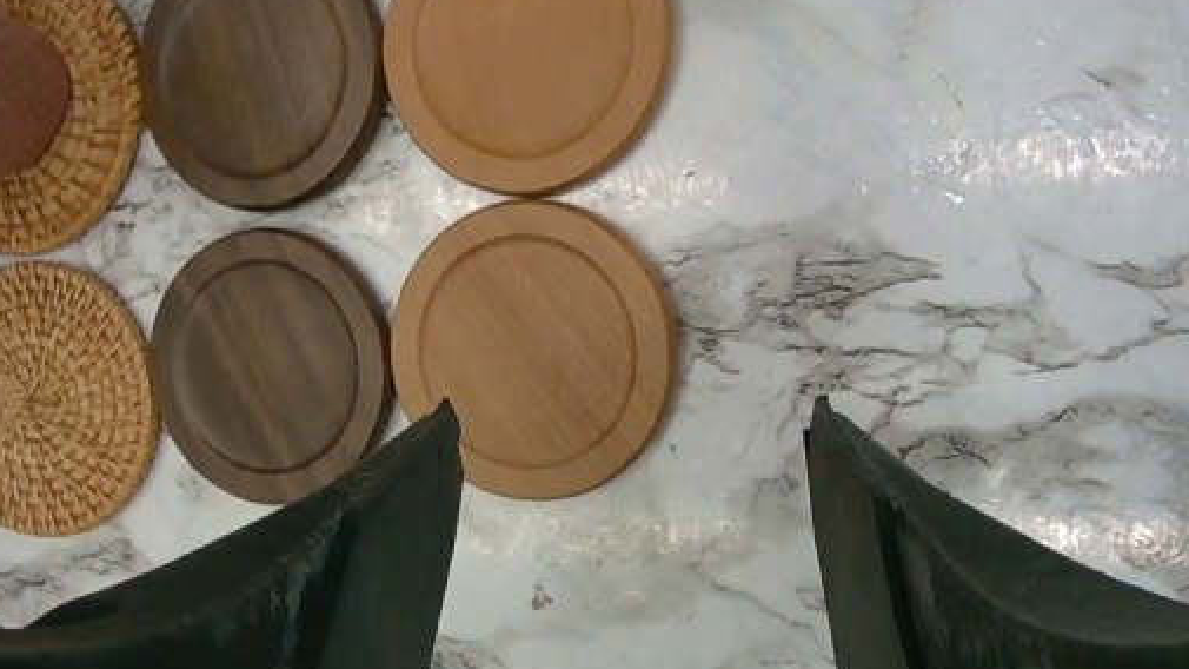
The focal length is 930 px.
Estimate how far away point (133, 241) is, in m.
0.315
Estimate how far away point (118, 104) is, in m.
0.307
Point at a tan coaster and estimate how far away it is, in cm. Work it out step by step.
Position in the image: (535, 321)
Edges: (431, 244), (637, 450)
Size in pixels = sqrt((637 - 431)**2 + (450 - 244)**2) = 291 px
Physical size ~ 8.8 cm
Distance from the camera = focal length * physical size / size in pixels = 930 * 8.8 / 291 = 28.1 cm
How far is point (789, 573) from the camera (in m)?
0.267
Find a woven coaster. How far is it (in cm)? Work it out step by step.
Position in the image: (38, 378)
Edges: (19, 265), (62, 533)
Size in pixels = sqrt((62 - 19)**2 + (533 - 265)**2) = 271 px
Physical size ~ 9.5 cm
Distance from the camera = focal length * physical size / size in pixels = 930 * 9.5 / 271 = 32.6 cm
